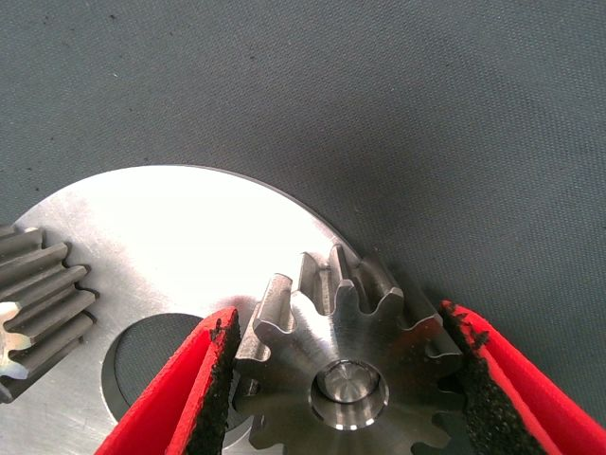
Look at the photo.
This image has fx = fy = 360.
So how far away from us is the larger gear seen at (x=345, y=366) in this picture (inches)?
Approx. 3.1 inches.
